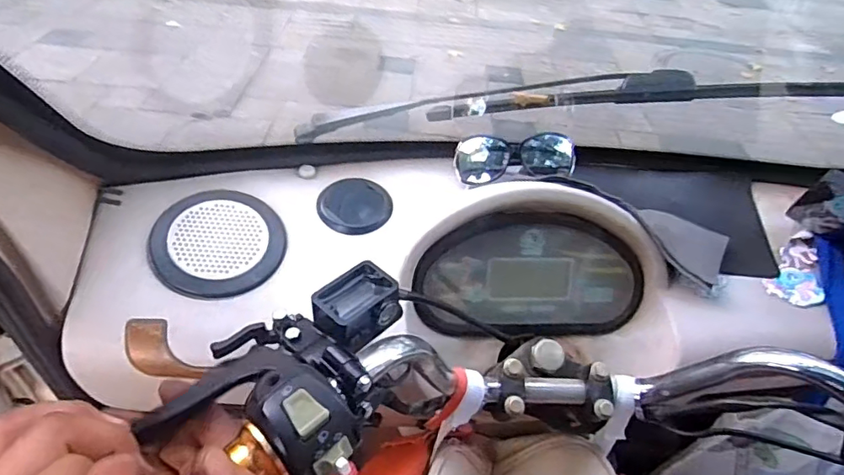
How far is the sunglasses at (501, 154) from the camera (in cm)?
62.4
